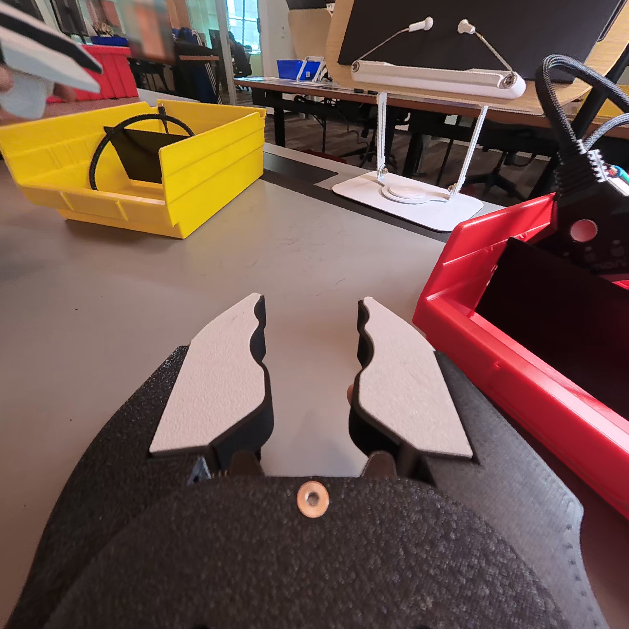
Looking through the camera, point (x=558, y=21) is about 25.5 cm away.
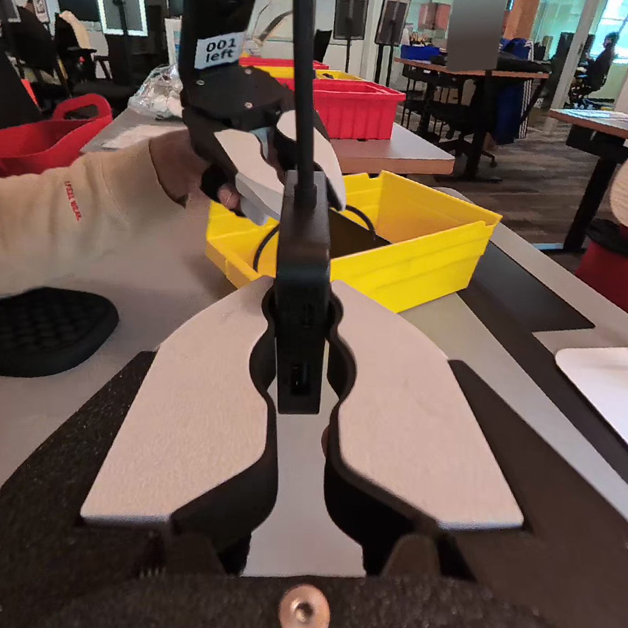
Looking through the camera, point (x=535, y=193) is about 340.3 cm away.
